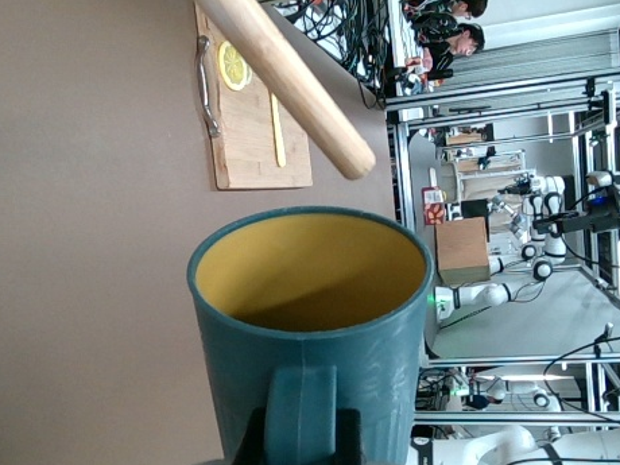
Prompt: What depth does the camera see the point at column 228, row 45 at (metres)?
Response: 0.64 m.

Prompt: Please report the distance between the lens and the pole seen at column 247, row 31. [metres]
Response: 0.11 m.

Prompt: Compared with the point at column 107, row 353, is the handle seen at column 302, row 431 farther from the camera? Reply YES or NO.
Response: NO.

